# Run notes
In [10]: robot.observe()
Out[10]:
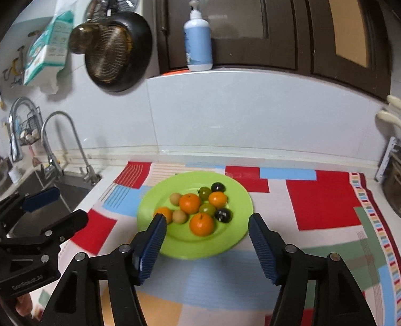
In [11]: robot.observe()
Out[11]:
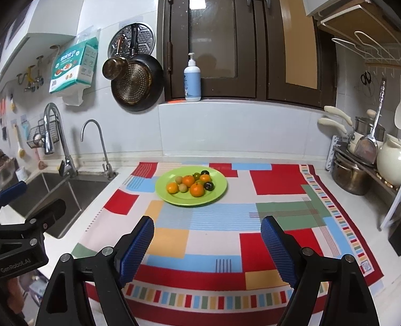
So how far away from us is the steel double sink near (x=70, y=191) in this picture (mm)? Around 530 mm.
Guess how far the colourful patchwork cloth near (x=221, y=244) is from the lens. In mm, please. Roughly 306 mm.
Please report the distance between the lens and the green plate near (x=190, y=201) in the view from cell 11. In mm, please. Close to 427 mm.
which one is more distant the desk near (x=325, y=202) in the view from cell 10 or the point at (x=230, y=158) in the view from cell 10 The point at (x=230, y=158) in the view from cell 10 is the more distant one.
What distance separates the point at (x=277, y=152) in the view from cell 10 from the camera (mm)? I'd estimate 375 mm.
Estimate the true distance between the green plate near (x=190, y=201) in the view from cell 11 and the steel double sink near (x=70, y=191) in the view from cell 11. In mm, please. Approximately 547 mm.
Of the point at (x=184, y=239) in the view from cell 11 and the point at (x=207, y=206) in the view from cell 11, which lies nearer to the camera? Should be the point at (x=184, y=239) in the view from cell 11.
